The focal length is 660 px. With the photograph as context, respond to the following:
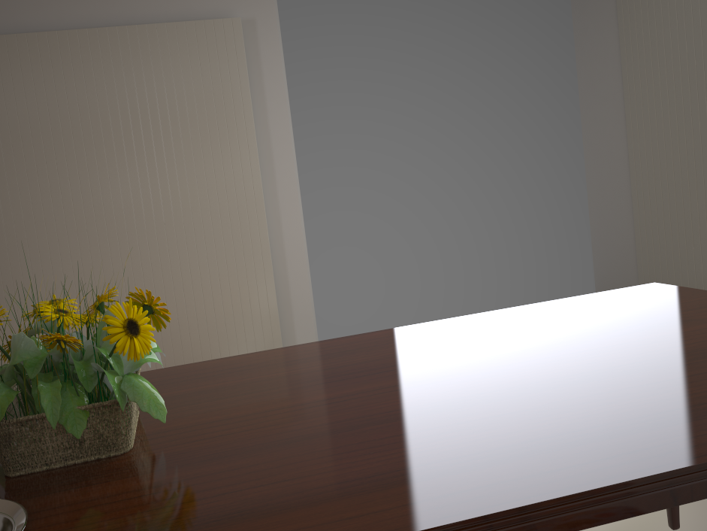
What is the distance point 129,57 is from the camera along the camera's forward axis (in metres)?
3.48

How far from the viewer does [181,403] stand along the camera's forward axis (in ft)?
3.74

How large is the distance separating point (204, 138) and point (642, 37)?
244 cm

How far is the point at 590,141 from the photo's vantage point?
163 inches

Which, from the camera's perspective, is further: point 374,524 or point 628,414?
point 628,414

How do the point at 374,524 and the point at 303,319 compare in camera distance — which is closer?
the point at 374,524

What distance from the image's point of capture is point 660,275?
12.2 ft

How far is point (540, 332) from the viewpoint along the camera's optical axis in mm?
1297

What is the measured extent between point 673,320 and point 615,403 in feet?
1.39

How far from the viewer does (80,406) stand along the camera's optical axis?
0.93m

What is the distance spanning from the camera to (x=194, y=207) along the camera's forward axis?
12.1ft

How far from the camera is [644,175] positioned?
3688 mm

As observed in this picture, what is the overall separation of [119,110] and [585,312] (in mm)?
2898

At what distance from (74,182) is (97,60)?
26.1 inches

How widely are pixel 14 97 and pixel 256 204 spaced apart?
138 centimetres

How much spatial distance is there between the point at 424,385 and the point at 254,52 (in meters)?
3.03

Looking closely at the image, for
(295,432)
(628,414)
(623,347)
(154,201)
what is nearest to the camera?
(628,414)

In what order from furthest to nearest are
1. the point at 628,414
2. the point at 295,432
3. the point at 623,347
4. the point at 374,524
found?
the point at 623,347, the point at 295,432, the point at 628,414, the point at 374,524

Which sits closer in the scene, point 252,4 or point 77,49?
point 77,49

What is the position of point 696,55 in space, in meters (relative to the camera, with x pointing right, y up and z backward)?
(1.65, 1.01, -3.14)

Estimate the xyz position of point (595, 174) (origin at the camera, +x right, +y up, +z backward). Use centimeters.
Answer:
(152, 57, -416)

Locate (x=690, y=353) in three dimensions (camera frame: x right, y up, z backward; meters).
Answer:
(0.55, -0.14, -1.10)

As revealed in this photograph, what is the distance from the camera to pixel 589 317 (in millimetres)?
1362
